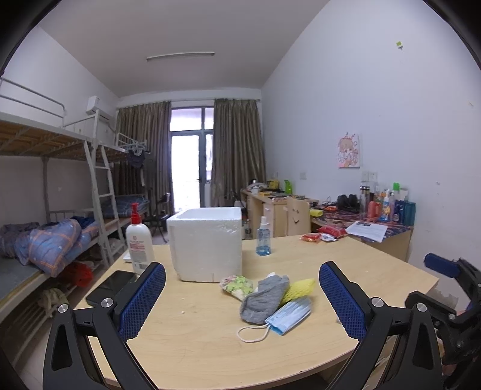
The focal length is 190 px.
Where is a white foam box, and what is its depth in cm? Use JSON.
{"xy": [204, 237], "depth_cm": 41.3}
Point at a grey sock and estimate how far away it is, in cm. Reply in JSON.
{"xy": [259, 305], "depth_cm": 30.9}
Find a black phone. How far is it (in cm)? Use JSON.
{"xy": [114, 283], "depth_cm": 35.9}
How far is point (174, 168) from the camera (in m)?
3.830
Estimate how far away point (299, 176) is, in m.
2.453
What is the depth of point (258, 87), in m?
3.653
